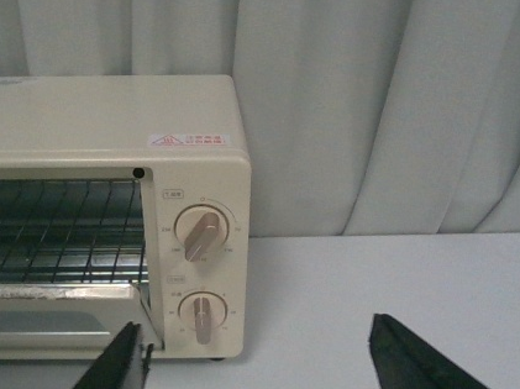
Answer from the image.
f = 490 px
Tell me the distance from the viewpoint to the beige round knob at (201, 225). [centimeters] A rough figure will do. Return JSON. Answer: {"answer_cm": 32}
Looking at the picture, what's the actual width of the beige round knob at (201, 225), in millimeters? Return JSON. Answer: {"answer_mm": 36}
